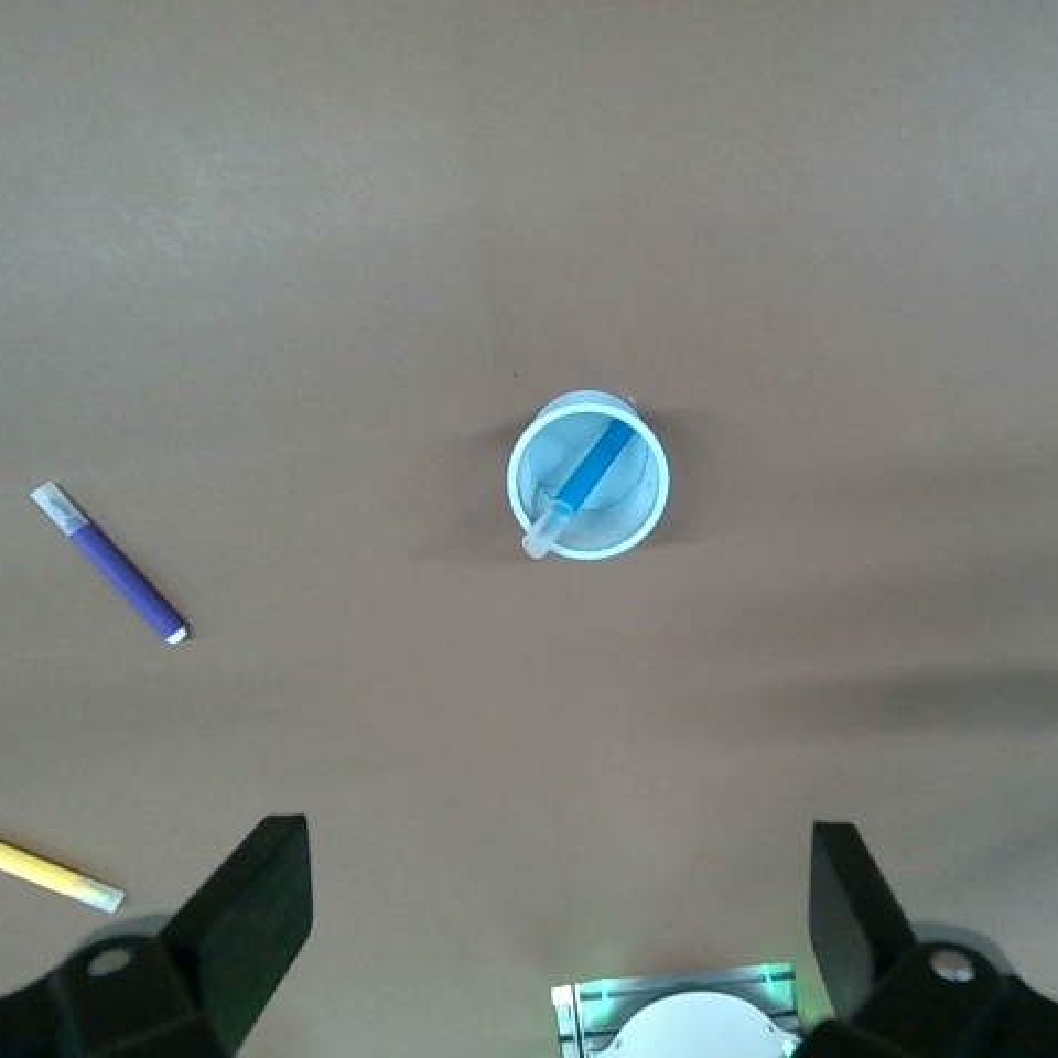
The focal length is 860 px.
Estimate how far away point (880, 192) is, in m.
0.53
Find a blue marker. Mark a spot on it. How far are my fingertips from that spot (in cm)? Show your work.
Where the fingertips would meet: pixel (568, 843), depth ≈ 16.4 cm
Blue marker: pixel (73, 523), depth ≈ 56.2 cm
Ahead = object depth - fingertip depth = 56.2 - 16.4 = 39.8 cm
Right of the fingertips ≈ -35.5 cm
Down from the fingertips ≈ -6.6 cm
Straight-line distance = √(ahead² + right² + down²) = √(39.8² + (-35.5)² + (-6.6)²) = 53.7 cm
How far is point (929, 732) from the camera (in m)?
0.64
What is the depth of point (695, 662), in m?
0.61
